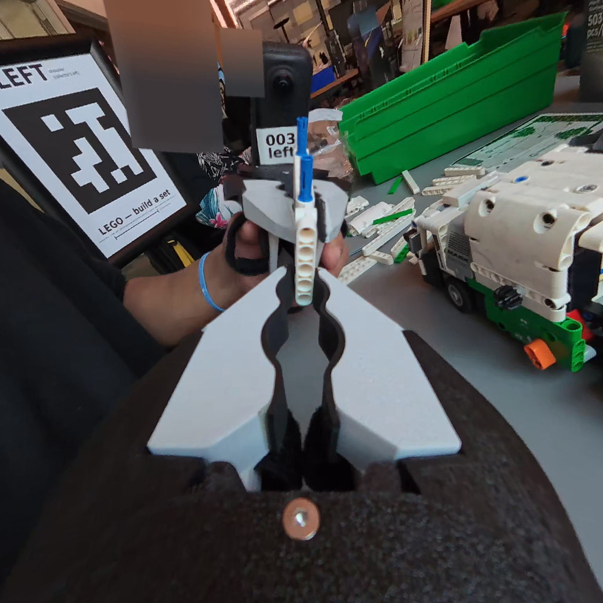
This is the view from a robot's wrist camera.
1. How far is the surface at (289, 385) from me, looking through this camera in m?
0.261 m
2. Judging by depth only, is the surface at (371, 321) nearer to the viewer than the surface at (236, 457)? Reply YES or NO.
NO
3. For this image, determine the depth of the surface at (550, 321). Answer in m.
0.156 m
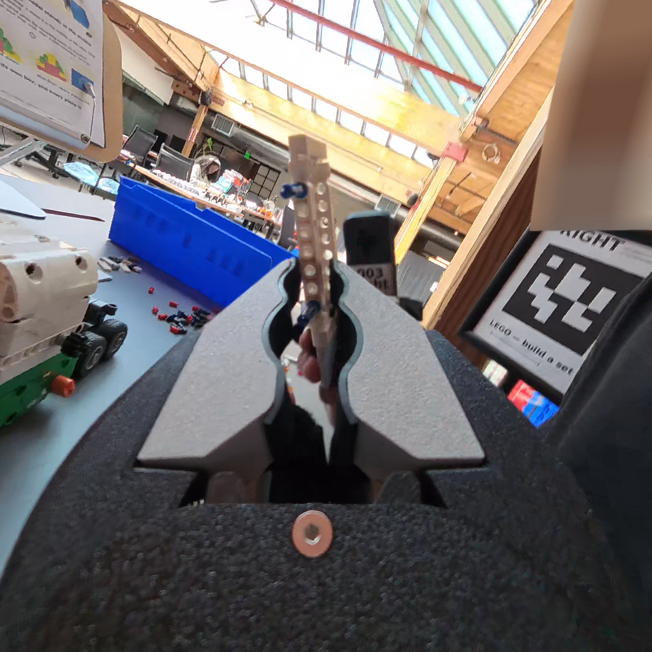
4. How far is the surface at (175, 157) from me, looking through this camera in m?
3.729 m
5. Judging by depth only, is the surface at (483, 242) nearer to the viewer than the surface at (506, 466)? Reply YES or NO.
NO
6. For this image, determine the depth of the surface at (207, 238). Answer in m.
0.486 m
